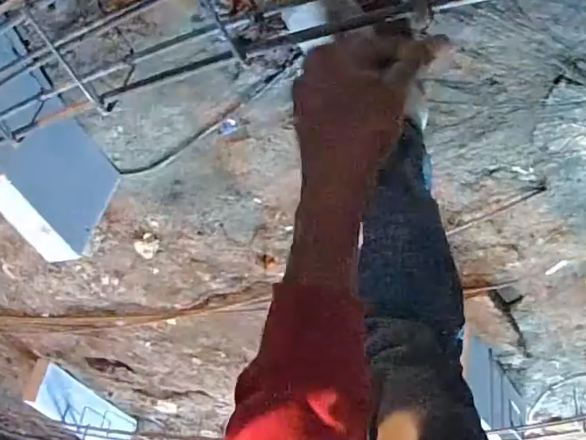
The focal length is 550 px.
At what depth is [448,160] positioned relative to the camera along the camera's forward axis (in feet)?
2.893

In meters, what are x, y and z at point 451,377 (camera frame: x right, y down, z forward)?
(0.148, 0.155, 0.497)

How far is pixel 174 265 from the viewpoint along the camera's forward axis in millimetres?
1331

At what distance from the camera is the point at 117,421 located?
6.990 ft

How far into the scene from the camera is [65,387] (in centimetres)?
221.4

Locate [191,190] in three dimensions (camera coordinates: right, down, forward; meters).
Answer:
(-0.204, -0.056, 1.072)

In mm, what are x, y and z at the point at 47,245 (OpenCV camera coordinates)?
(-451, 50, 920)

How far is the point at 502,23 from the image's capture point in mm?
667

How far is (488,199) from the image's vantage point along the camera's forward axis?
3.125 ft

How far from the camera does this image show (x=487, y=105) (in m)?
0.777

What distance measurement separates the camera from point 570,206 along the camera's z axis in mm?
921

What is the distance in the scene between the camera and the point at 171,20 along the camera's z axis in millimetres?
766
